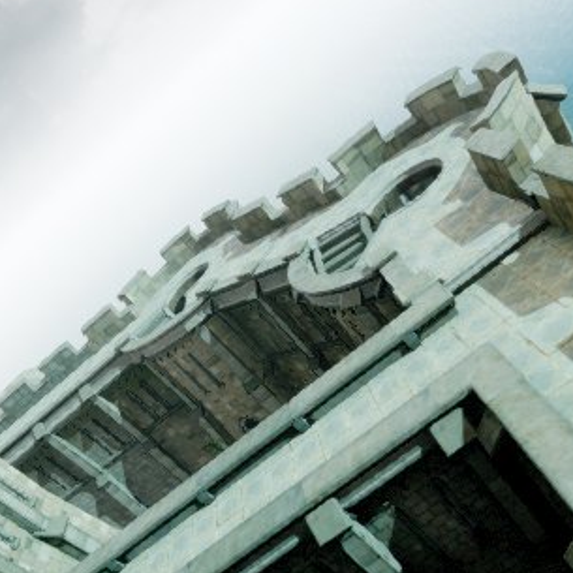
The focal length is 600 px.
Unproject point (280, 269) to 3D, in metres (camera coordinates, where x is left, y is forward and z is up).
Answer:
(0.17, 25.15, 0.52)

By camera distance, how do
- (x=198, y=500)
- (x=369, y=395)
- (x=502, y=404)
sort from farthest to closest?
(x=198, y=500) → (x=369, y=395) → (x=502, y=404)

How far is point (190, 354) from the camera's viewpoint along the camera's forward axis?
30.5 m

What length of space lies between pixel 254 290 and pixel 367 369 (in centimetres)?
1264

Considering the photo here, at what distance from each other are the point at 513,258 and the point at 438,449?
210 inches

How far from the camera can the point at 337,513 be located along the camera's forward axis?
1125 cm

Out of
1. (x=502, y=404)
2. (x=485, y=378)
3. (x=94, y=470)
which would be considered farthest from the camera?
(x=94, y=470)

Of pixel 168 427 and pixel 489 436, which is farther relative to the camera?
pixel 168 427

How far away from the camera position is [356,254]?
2329 centimetres

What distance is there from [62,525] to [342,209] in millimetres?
15629

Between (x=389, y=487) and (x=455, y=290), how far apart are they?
5.36 metres

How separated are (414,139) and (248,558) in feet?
61.9

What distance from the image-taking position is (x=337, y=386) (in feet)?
46.9

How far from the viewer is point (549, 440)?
28.3 feet

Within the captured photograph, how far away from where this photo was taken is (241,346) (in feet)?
99.4

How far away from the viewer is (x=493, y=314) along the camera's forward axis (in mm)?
13200

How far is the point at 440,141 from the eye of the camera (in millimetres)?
23416

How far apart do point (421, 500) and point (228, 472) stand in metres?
5.09

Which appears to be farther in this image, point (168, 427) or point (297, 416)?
point (168, 427)

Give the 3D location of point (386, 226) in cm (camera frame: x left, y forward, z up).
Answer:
(-337, 2060, 186)

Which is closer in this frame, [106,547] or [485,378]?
[485,378]

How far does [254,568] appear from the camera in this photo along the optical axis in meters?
11.9

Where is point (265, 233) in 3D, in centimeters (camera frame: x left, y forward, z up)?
(91, 3006, 230)
